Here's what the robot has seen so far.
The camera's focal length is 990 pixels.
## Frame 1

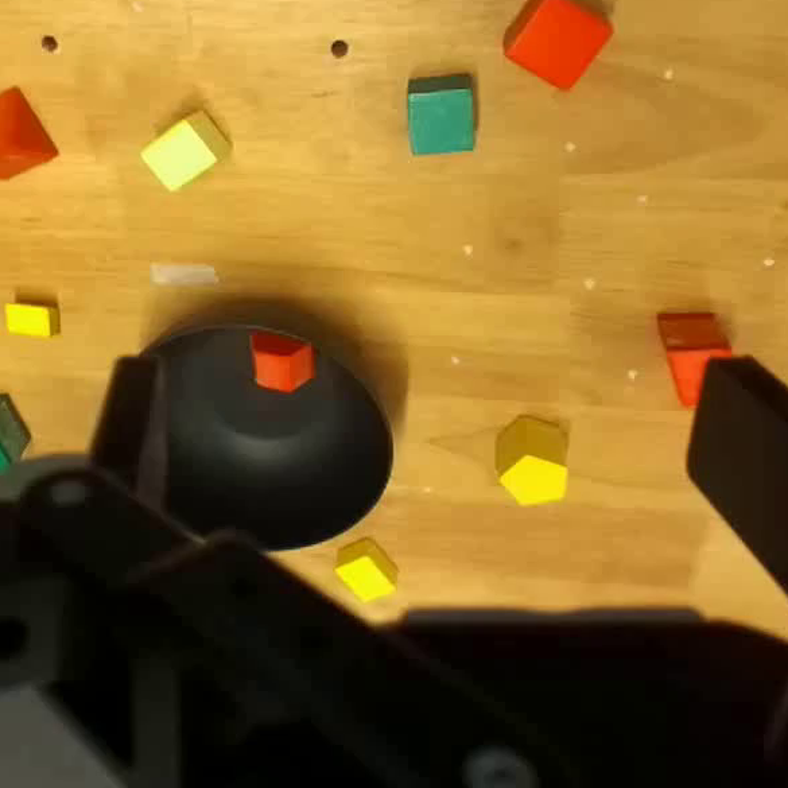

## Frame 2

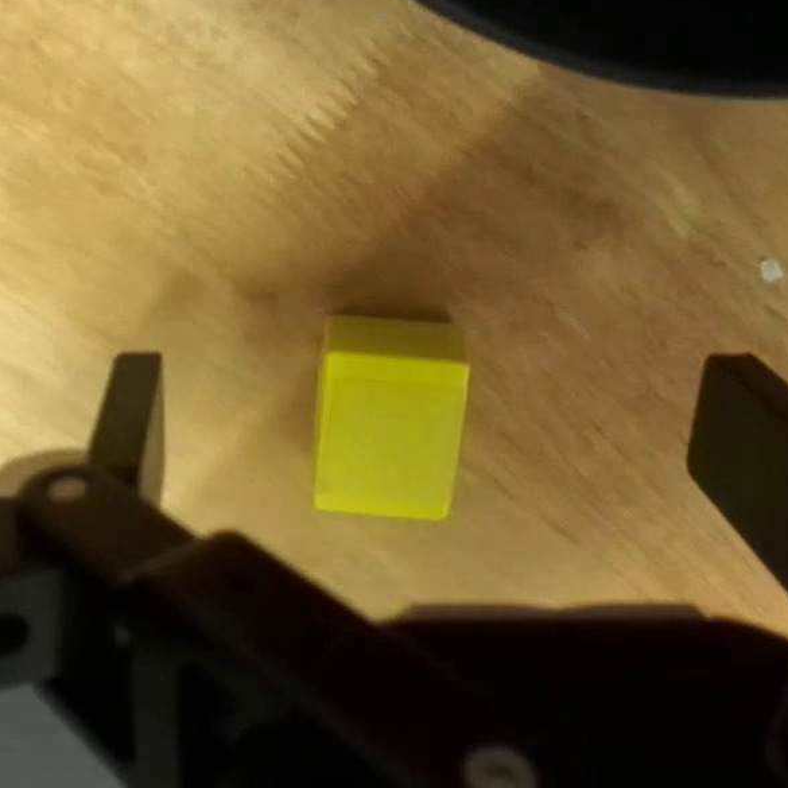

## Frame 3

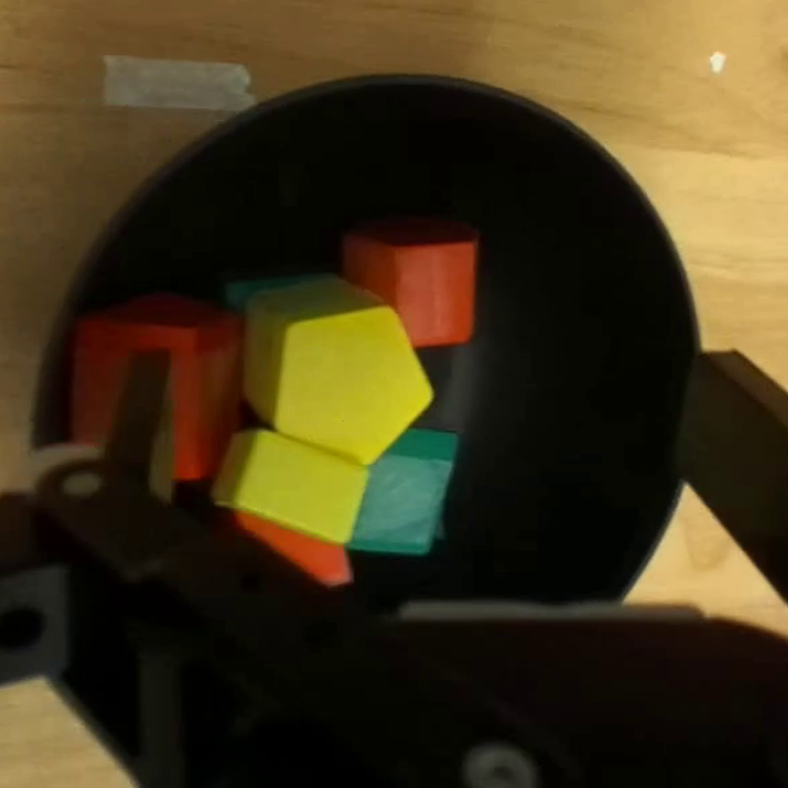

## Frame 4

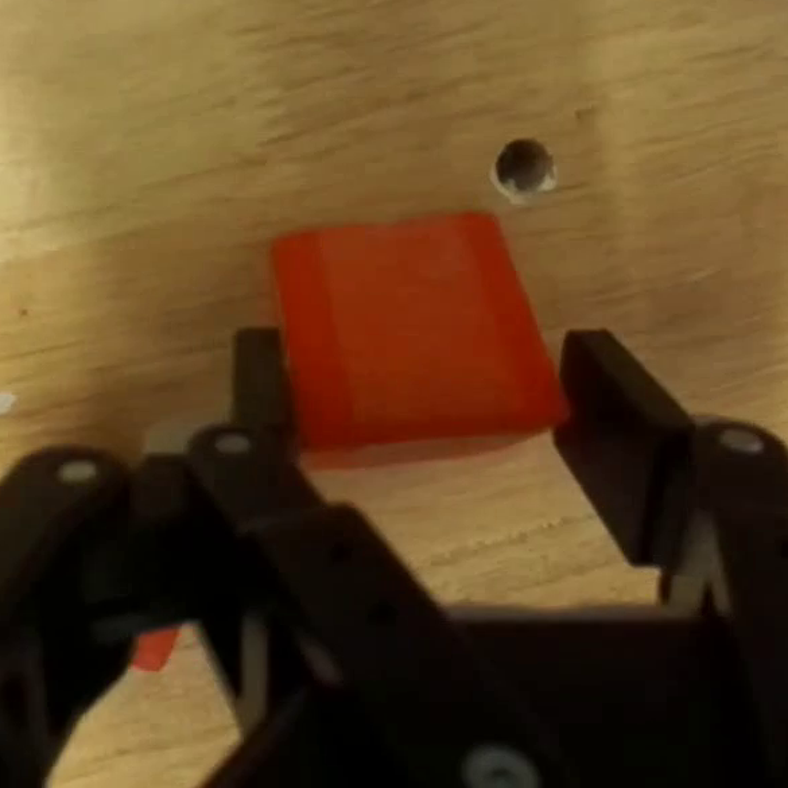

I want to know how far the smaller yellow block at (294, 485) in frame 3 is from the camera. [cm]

22.1 centimetres

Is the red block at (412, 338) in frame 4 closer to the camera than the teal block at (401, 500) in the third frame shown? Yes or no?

yes

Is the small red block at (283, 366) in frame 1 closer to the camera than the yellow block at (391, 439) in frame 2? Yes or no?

no

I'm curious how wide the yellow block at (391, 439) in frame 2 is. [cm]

2.9 centimetres

